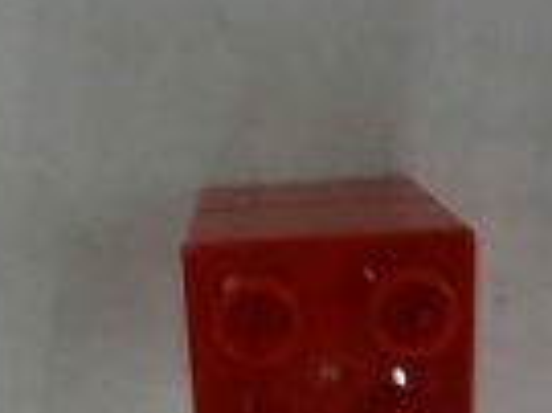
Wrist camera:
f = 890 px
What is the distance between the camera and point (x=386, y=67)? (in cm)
Point (x=386, y=67) sits about 12.7 cm away.
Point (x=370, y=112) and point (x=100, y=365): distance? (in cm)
Around 5.4 cm.
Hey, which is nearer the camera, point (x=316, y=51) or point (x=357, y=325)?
Point (x=357, y=325), it seems.
